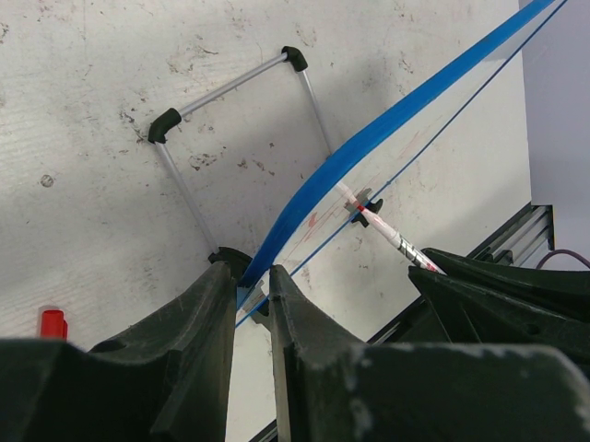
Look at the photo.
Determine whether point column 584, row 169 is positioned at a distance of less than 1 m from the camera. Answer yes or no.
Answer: Yes.
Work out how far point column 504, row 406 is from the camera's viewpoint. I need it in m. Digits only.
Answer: 0.031
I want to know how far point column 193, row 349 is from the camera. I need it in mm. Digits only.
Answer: 71
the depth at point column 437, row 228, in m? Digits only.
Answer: 0.516
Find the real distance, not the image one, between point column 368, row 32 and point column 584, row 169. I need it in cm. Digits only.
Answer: 56.4
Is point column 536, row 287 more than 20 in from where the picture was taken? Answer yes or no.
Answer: No.
